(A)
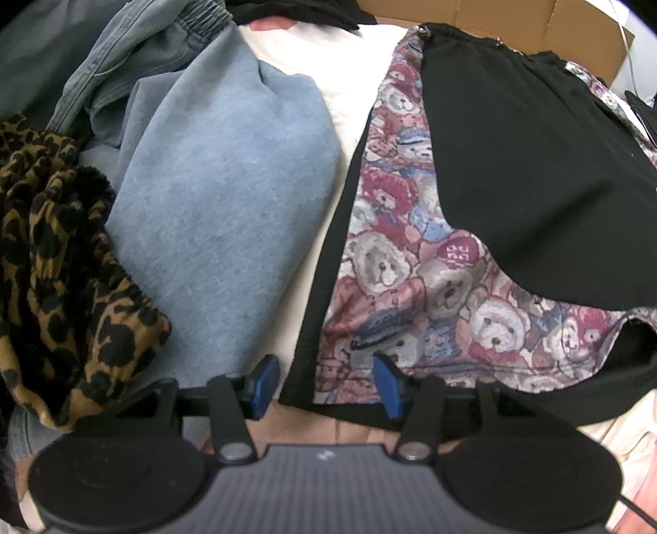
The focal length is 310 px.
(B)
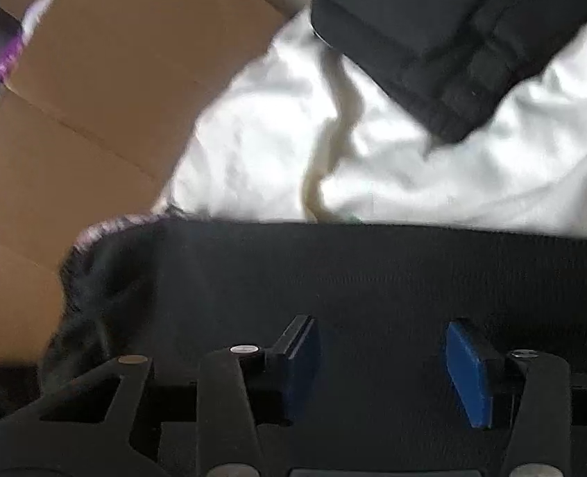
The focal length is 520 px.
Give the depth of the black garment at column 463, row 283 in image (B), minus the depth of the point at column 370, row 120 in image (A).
-46 mm.
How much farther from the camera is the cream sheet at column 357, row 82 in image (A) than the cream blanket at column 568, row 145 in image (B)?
79 mm.
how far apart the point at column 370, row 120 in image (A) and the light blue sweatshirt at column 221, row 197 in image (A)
145 mm.
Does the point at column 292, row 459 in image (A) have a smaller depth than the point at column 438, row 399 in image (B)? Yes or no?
Yes.
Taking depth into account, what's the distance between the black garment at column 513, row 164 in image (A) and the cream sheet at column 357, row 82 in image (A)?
173 mm.
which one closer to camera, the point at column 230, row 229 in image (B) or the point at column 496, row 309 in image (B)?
The point at column 496, row 309 in image (B).
